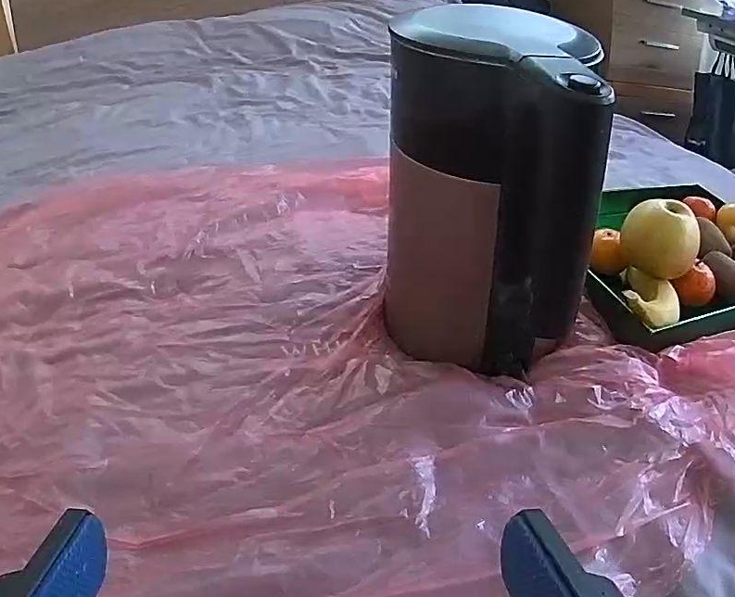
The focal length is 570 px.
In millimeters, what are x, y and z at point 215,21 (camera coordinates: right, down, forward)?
(-391, -774, 1399)

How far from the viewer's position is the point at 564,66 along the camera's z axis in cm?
24.3

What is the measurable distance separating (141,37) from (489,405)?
1447 millimetres

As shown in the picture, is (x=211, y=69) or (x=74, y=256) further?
(x=211, y=69)

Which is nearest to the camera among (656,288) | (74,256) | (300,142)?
(656,288)

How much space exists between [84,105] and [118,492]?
1053 millimetres

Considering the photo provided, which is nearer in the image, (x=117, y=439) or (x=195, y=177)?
(x=117, y=439)

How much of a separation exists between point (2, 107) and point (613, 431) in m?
1.419

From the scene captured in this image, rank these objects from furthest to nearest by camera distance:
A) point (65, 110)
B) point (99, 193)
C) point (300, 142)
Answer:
1. point (65, 110)
2. point (300, 142)
3. point (99, 193)

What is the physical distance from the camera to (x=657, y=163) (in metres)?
0.757

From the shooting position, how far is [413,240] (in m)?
0.376

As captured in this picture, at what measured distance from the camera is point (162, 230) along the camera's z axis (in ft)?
1.758

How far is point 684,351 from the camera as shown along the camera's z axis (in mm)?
374

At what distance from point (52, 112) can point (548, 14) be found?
1.654 m

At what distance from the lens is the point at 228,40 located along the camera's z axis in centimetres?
134.2

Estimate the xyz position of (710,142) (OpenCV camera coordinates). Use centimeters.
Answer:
(118.0, -55.8, 164.4)

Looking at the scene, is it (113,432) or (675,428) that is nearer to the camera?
(675,428)

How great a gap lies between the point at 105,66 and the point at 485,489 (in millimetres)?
1401

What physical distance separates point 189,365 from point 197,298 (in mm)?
80

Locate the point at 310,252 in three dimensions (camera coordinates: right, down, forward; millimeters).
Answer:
(-50, -41, 502)

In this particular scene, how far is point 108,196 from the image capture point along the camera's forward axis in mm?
593

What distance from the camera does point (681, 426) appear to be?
0.307 metres

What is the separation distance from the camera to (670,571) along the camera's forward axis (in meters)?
0.245
